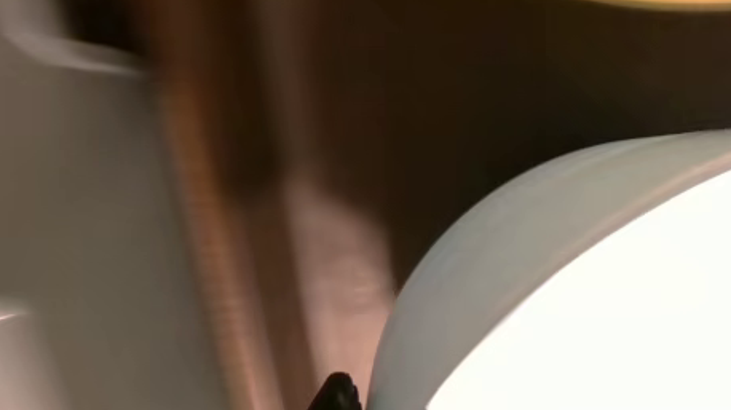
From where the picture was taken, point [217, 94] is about 12.5 cm away.
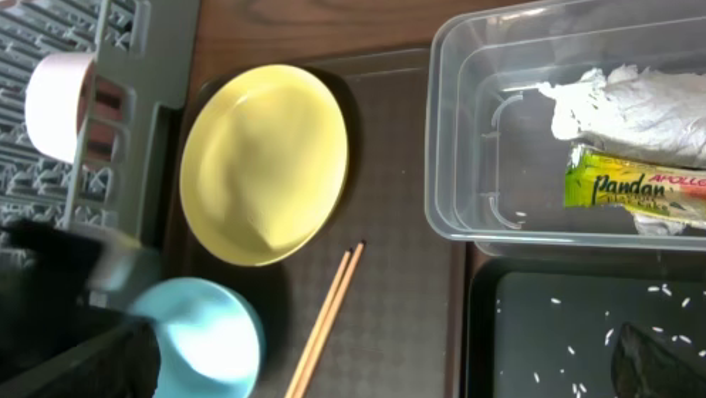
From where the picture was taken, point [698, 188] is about 26.2 cm away.
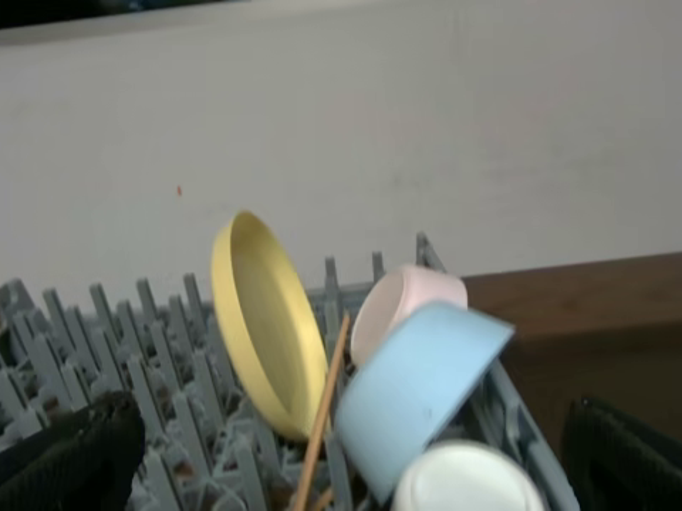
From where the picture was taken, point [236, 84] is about 54.9 cm away.
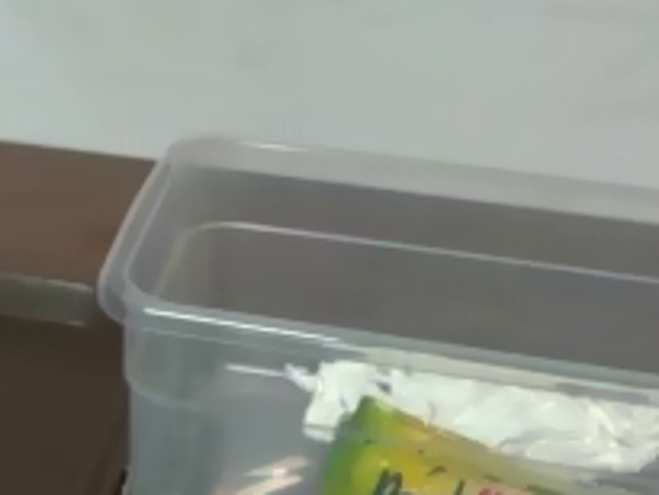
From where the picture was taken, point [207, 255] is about 39.3 cm away.
